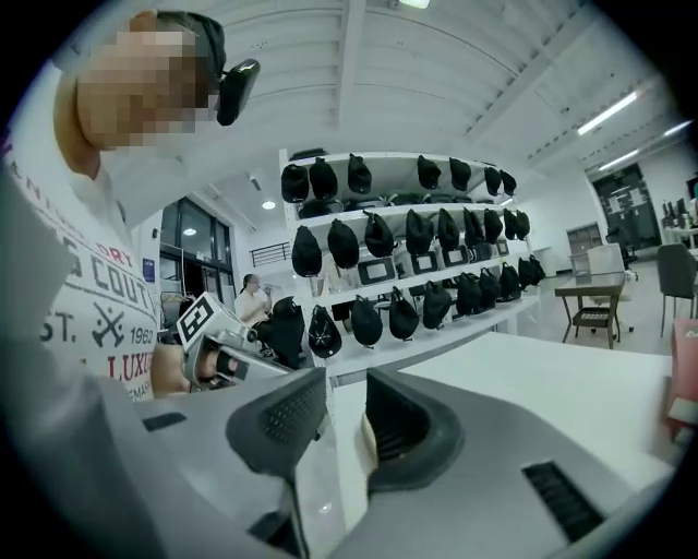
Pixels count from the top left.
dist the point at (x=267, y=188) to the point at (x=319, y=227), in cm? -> 487.8 cm.
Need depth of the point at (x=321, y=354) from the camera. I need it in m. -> 0.735 m.
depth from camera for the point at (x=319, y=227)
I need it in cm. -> 83.8 cm.
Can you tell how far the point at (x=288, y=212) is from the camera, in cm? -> 81.6 cm.
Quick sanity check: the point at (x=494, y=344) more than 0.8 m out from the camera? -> No.
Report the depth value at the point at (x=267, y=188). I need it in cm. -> 428.4 cm.
